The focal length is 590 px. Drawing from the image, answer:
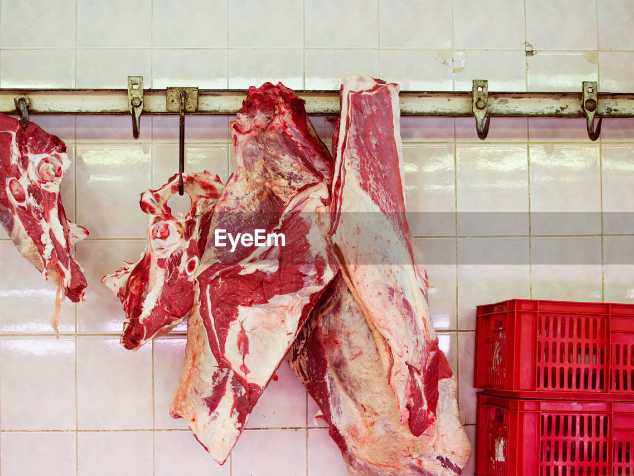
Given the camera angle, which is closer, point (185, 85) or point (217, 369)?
point (217, 369)

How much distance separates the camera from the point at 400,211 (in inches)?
86.7

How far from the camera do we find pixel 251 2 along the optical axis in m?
2.81

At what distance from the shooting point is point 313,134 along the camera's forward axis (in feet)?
7.85

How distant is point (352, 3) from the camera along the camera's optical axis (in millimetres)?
2842

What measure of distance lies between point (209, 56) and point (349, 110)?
935 mm

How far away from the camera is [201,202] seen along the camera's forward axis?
8.10 feet

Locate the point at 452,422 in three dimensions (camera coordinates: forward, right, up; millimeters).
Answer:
(2345, 538, -732)

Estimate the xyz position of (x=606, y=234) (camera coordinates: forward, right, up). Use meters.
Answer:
(2.88, 1.41, 0.02)

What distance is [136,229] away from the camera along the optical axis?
107 inches

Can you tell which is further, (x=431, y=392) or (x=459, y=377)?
(x=459, y=377)

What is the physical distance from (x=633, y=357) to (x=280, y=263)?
1.57 metres

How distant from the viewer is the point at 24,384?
2688 millimetres

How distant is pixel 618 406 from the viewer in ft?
7.89

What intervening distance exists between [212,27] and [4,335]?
1.74m

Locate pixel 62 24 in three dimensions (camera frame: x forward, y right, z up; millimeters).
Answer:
(2759, -1205, 1012)

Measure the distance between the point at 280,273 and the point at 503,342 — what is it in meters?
1.06

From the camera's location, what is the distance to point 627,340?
2445 millimetres

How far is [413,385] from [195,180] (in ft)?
3.96

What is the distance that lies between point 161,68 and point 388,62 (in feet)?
3.56
